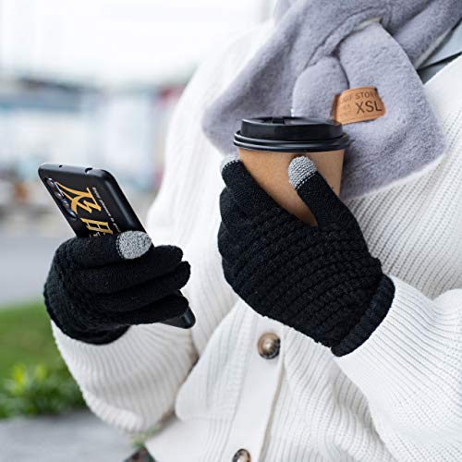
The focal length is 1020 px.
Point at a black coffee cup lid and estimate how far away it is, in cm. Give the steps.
Pixel: (291, 135)
Edge pixels: (235, 134), (348, 137)
Apparent size = sqrt((348 - 235)^2 + (137 - 134)^2) = 113 px
Physical size: about 8.7 cm
Distance from the camera = focal length * physical size / apparent size = 1020 * 8.7 / 113 = 78.5 cm
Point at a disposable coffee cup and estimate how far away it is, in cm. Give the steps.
Pixel: (288, 145)
Edge pixels: (235, 144), (343, 162)
Apparent size = sqrt((343 - 235)^2 + (162 - 144)^2) = 109 px
Physical size: about 8.4 cm
Distance from the camera = focal length * physical size / apparent size = 1020 * 8.4 / 109 = 78.6 cm
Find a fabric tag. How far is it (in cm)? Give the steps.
Pixel: (358, 105)
Edge pixels: (332, 110), (382, 102)
Apparent size = sqrt((382 - 332)^2 + (110 - 102)^2) = 51 px
Physical size: about 4.3 cm
Distance from the camera = focal length * physical size / apparent size = 1020 * 4.3 / 51 = 86.0 cm
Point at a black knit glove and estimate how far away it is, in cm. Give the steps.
Pixel: (301, 259)
Edge pixels: (222, 172), (370, 334)
Apparent size = sqrt((370 - 222)^2 + (334 - 172)^2) = 219 px
Physical size: about 16.9 cm
Distance from the camera = focal length * physical size / apparent size = 1020 * 16.9 / 219 = 78.7 cm
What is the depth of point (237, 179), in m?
0.791
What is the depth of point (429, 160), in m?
0.809
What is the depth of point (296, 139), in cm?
77.3
